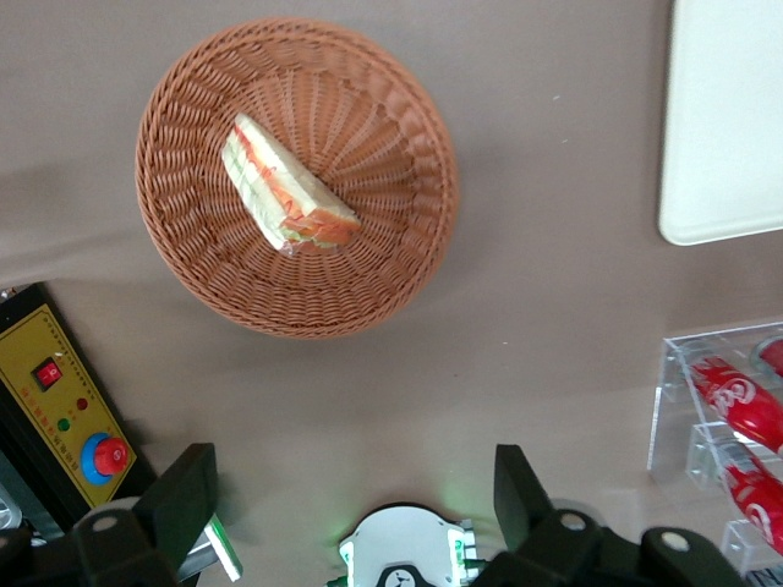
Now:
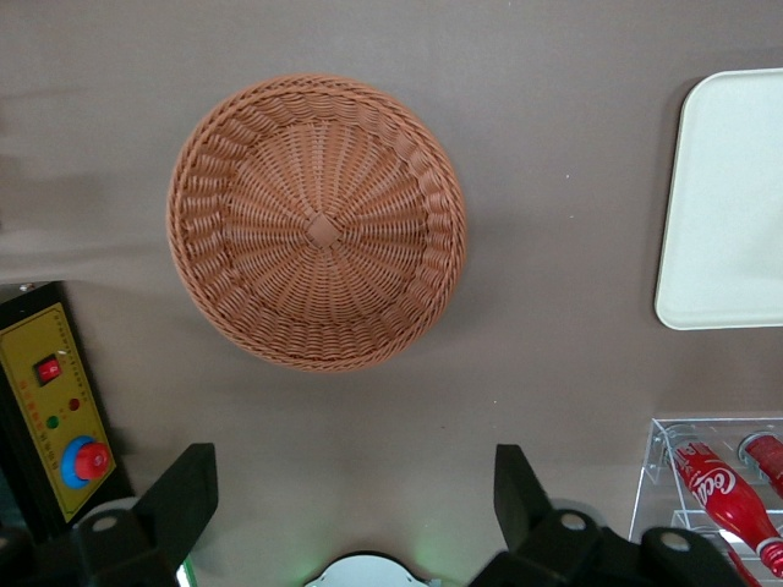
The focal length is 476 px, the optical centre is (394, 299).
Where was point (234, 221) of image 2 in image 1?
[210, 194]
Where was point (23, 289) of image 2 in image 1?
[5, 295]
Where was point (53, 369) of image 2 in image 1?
[53, 373]
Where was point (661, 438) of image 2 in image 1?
[674, 356]
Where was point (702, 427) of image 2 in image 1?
[715, 339]
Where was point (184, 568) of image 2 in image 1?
[218, 542]
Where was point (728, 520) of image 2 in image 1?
[749, 428]
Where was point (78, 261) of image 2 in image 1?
[56, 258]
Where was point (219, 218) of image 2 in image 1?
[194, 192]
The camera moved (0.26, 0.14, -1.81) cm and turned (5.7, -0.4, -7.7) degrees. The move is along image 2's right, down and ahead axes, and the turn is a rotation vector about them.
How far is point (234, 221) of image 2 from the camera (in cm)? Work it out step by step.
Same point in image 1: (210, 194)
Lens distortion: small
With the camera's turn undone = (210, 194) rotated by (-5.7, 0.4, 7.7) degrees = (230, 220)
Shift in x = 230 − 234 = -4 px, too small to triangulate
Estimated depth ≈ 50.5 cm
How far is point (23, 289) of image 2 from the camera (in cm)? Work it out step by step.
Same point in image 1: (5, 295)
Lens distortion: small
With the camera's turn undone = (5, 295) rotated by (-5.7, 0.4, 7.7) degrees = (12, 291)
Shift in x = 12 − 23 = -11 px
Pixels from centre = 12 − 394 = -382 px
Depth = (focal length × move right − pixels from centre × move ahead) ÷ shift = (476 × 0.26 − (-382) × (-1.81)) ÷ (-11) = (123.76 − 691.42) ÷ (-11) = -567.66 ÷ (-11) = 51.6 cm
